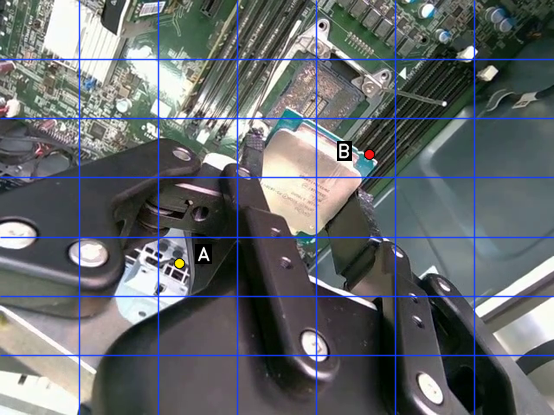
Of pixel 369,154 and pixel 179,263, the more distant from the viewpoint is pixel 179,263.
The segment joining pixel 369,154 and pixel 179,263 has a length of twenty centimetres.
